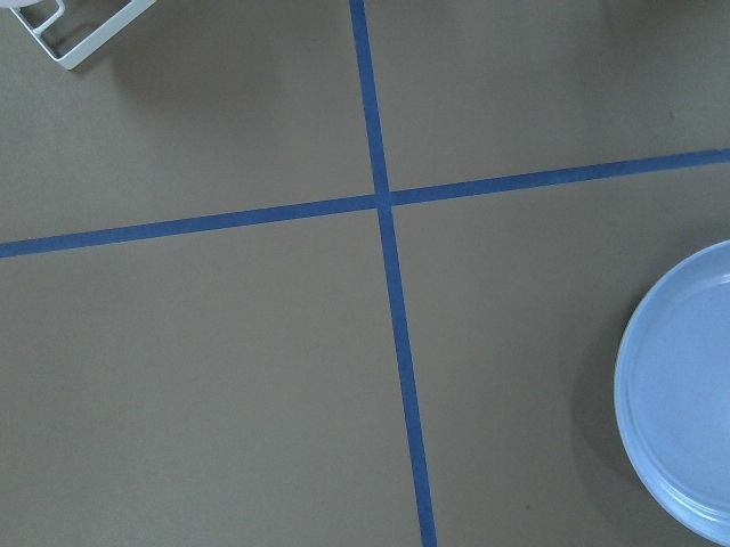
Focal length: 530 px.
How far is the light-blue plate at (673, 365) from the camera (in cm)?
34.6
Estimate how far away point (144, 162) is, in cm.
36.3
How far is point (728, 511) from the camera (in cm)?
35.3
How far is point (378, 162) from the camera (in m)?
0.363
